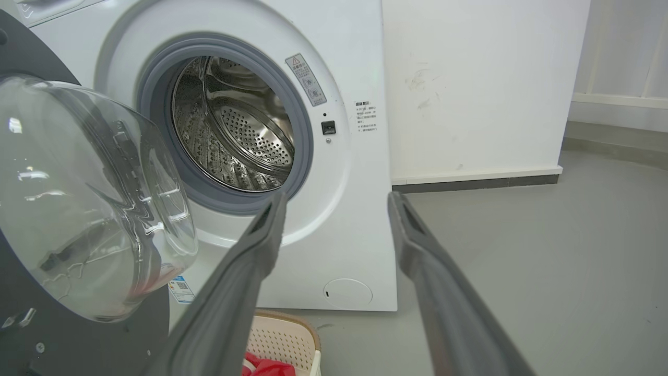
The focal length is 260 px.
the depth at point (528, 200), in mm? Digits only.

945

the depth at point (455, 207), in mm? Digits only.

986

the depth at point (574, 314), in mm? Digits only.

553

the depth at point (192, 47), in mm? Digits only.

402

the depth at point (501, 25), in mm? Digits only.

793

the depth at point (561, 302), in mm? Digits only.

585

